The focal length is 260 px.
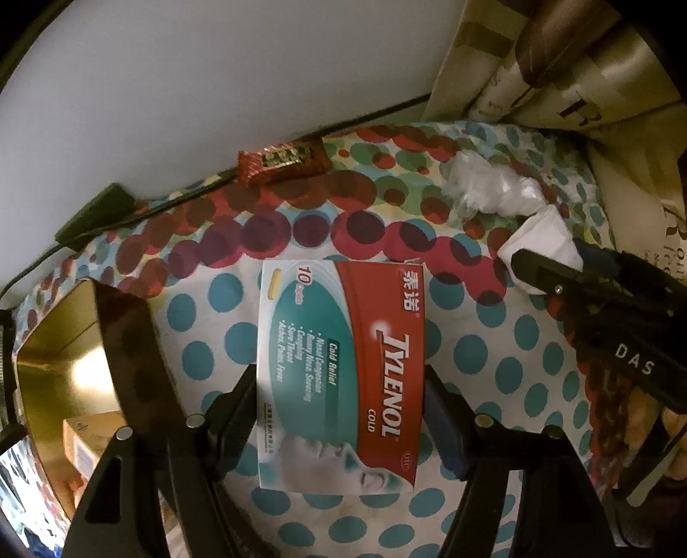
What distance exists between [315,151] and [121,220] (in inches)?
7.81

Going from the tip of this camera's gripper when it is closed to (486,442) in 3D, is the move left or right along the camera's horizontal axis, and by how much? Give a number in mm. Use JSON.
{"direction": "right", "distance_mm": 44}

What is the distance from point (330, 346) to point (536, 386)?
0.184 metres

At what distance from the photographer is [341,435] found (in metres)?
0.095

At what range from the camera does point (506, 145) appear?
0.222 m

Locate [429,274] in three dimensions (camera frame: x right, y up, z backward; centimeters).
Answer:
(6.2, 1.2, -18.3)

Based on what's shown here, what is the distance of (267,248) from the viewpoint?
0.598ft

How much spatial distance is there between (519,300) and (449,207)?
3.81 inches

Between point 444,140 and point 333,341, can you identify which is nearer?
point 333,341

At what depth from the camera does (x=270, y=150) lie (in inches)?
7.54

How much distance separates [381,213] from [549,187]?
0.219 m

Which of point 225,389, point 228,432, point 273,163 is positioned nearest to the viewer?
point 228,432

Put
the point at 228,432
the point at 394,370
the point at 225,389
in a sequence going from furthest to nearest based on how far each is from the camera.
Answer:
the point at 225,389, the point at 394,370, the point at 228,432

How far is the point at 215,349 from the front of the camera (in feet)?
0.533

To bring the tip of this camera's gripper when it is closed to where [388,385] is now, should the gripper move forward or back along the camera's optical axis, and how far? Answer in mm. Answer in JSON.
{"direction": "back", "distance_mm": 30}

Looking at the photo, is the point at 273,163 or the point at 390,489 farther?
the point at 273,163

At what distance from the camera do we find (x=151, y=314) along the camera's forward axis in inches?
6.49

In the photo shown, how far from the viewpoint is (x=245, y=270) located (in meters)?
0.177

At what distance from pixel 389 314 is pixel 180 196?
209 mm

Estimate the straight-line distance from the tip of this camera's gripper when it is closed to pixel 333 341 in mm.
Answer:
30

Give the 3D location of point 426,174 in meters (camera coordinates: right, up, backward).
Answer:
(0.072, 0.101, -0.206)

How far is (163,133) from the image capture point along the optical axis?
13.6cm

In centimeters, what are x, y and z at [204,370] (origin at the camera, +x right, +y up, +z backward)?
(-9.6, -5.5, -15.9)

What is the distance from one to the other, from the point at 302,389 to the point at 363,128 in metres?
0.225

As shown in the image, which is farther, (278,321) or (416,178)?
(416,178)

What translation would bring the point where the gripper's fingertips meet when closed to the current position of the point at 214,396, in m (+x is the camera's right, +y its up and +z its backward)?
(-0.088, -0.037, -0.024)

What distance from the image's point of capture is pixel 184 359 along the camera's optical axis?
0.159 m
